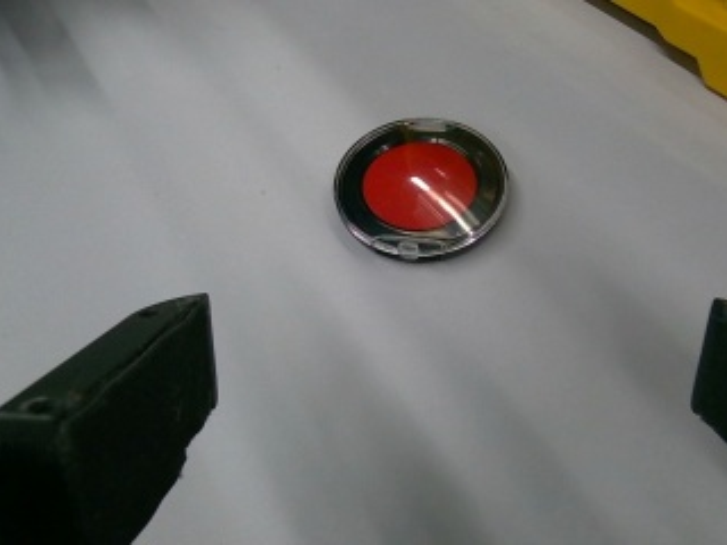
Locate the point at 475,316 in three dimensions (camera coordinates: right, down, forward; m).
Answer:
(0.036, 0.014, 0.155)

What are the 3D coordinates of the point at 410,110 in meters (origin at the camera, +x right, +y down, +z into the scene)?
(0.020, -0.068, 0.207)

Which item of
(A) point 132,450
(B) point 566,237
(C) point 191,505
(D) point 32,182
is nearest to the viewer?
(A) point 132,450

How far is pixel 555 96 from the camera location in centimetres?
20.0

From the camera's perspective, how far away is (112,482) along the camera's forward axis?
0.065m

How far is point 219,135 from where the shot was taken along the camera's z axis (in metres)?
0.215

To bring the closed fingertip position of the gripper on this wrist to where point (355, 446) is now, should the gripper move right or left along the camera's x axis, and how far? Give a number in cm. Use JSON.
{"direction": "left", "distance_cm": 2.0}

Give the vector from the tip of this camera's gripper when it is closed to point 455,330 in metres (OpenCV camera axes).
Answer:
(0.011, 0.012, 0.043)

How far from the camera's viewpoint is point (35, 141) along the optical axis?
229 mm

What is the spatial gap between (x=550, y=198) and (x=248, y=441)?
130mm

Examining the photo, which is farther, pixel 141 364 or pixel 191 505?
pixel 191 505

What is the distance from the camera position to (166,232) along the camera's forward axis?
0.627 ft

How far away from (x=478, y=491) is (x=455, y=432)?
1.6cm

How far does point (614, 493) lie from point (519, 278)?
2.69 inches

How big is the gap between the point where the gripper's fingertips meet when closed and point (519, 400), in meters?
0.050

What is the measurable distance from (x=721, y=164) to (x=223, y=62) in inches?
8.60

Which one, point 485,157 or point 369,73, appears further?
point 369,73

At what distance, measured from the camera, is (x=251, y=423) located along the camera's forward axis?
0.149m

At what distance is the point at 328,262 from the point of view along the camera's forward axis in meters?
0.174

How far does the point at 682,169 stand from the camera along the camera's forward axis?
0.567ft

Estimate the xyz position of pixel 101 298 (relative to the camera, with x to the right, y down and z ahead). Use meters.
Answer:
(-0.091, 0.009, 0.180)

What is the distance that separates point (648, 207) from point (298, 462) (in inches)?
5.66

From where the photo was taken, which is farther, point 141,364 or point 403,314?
point 403,314

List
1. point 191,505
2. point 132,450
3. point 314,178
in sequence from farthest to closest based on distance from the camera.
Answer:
point 314,178 → point 191,505 → point 132,450

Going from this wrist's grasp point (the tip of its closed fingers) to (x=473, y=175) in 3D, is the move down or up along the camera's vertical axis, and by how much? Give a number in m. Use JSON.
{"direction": "up", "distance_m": 0.041}

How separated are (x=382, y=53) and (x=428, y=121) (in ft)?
0.196

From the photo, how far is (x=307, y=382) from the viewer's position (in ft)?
0.500
